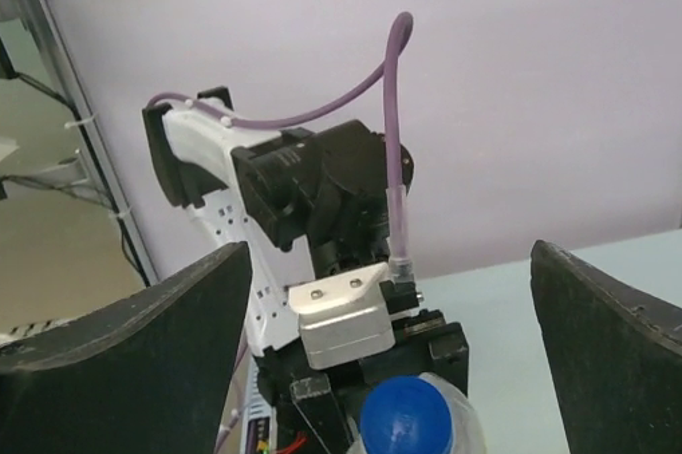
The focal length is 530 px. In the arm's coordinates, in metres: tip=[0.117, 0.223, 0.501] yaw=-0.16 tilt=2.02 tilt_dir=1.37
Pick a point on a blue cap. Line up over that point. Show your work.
Blue cap: pixel (406, 423)
Where the gripper would land: (407, 393)
Error right in the picture ≈ -0.001 m
Error up in the picture ≈ -0.009 m
Picture right, in the arm's axes = (cos(yaw), sin(yaw)) = (cos(-0.16), sin(-0.16)) = (0.987, -0.159)
Picture up, in the arm's axes = (-sin(yaw), cos(yaw)) = (0.159, 0.987)
Move = error right · picture right + error up · picture up = -0.001 · (0.987, -0.159) + (-0.009) · (0.159, 0.987) = (-0.002, -0.009) m
Goal = tip + move = (0.117, 0.223) + (-0.002, -0.009) = (0.115, 0.214) m
Length of the move = √((-0.002)² + (-0.009)²) = 0.009 m
Already lined up (within 0.02 m)? 0.009 < 0.02, so yes
